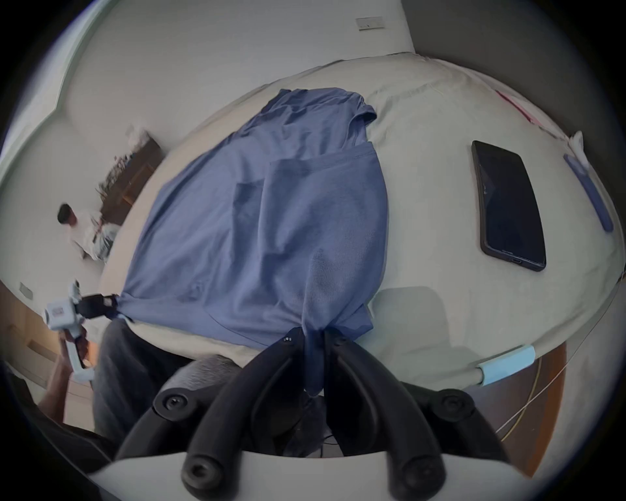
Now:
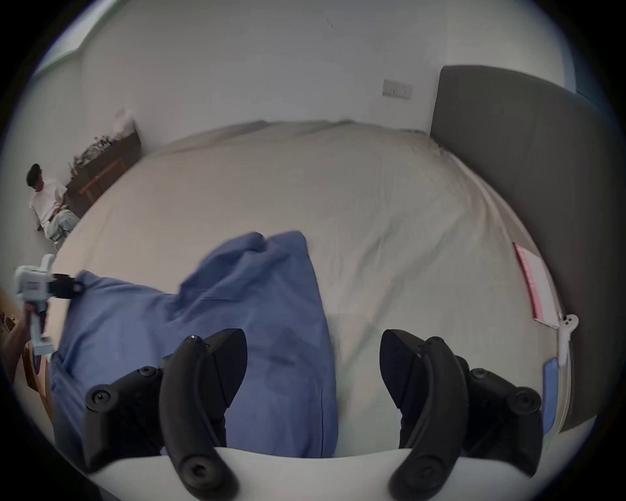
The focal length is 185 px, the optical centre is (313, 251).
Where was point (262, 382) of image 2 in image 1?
[317, 144]
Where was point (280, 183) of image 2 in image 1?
hidden
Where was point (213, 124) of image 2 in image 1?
[222, 103]
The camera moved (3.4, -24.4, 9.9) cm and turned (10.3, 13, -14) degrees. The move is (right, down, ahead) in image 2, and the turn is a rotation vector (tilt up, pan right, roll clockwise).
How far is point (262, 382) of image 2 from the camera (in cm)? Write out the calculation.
Same point in image 1: (317, 144)
Lens distortion: too large to triangulate
Depth by eye ≈ 15.7 cm
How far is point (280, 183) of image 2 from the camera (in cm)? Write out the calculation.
Same point in image 1: hidden, so can't triangulate
Depth by eye ≈ 40.9 cm
